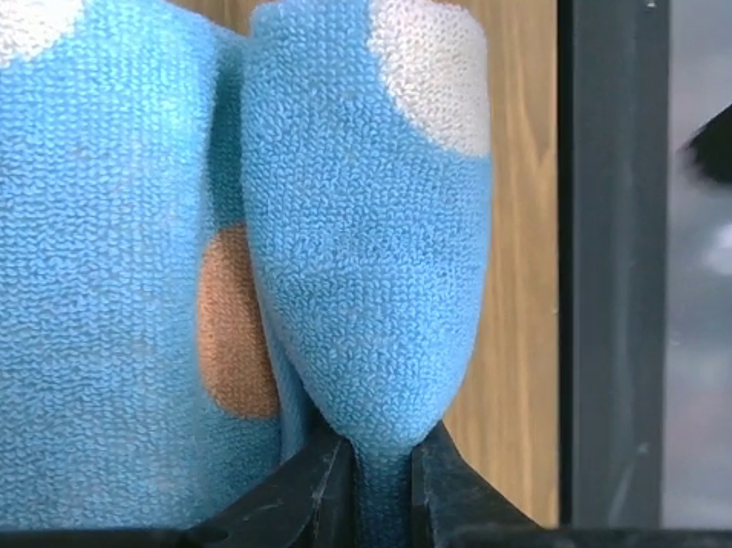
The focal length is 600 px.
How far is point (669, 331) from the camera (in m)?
0.381
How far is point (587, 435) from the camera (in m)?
0.291
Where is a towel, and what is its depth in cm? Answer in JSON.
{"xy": [366, 120], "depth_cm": 10.6}
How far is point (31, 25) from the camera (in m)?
0.089
